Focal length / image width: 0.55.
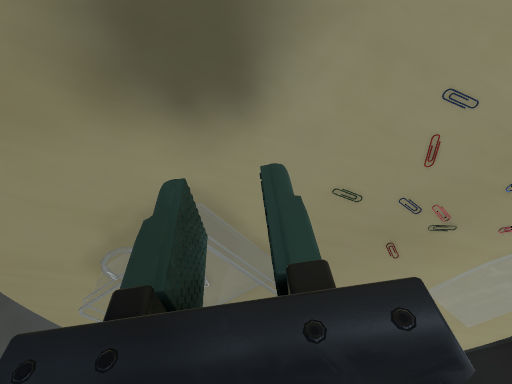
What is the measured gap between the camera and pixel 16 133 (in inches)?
7.19

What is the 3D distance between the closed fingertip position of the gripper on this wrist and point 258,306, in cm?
7.0

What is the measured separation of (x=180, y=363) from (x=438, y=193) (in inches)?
9.93

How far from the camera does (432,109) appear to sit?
19.3cm

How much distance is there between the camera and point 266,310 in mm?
63

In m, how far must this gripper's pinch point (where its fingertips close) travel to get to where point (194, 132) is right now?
0.08

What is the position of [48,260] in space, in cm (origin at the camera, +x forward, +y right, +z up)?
(26.1, -18.7, -6.2)

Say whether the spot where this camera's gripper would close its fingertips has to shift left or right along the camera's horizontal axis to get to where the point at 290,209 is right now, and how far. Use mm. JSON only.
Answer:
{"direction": "right", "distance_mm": 22}

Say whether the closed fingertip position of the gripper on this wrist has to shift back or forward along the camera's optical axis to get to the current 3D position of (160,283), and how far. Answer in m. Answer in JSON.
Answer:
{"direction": "back", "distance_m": 0.050}

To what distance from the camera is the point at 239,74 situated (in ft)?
0.56

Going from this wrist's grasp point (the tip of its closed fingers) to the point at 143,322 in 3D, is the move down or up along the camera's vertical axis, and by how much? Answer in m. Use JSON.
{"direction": "down", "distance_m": 0.024}

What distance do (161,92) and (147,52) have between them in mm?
22

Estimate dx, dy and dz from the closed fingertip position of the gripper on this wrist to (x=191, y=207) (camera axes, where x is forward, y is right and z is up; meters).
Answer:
(-0.011, -0.015, -0.001)

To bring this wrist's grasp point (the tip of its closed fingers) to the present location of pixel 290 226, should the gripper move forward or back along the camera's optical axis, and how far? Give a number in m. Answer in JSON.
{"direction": "back", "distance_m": 0.042}

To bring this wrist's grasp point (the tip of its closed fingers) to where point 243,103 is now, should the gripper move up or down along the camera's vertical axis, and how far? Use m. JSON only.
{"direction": "up", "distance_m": 0.061}

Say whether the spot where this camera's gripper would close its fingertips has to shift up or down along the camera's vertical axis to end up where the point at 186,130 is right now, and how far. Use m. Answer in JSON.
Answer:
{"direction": "up", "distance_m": 0.046}

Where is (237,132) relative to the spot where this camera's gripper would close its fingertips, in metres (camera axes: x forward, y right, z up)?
(0.062, -0.001, 0.045)

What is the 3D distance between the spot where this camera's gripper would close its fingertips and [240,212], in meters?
0.11

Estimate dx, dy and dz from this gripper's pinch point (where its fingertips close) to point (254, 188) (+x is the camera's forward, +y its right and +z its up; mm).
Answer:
(94, 10, 8)

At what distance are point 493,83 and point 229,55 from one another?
16.7 centimetres
